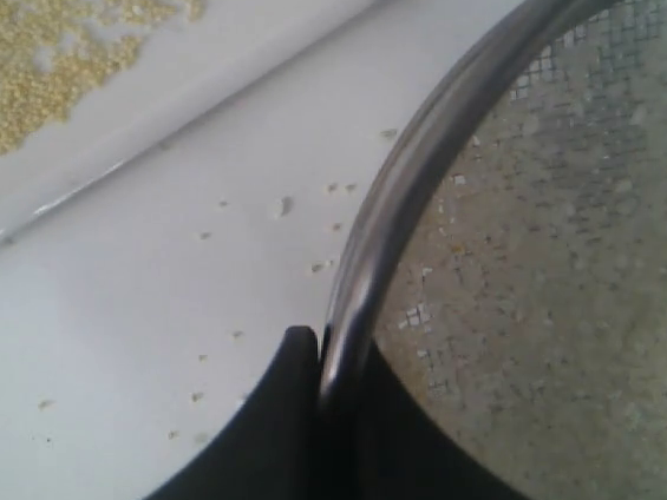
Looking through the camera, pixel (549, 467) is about 0.14 meters away.
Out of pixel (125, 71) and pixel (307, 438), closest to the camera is pixel (307, 438).
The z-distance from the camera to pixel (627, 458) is 0.14 meters.
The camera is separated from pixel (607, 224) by 0.13 meters.
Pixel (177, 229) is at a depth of 0.14 meters.
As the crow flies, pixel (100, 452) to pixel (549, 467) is 0.11 meters.
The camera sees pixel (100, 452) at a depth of 0.15 meters.
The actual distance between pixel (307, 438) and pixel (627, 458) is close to 0.09 meters.
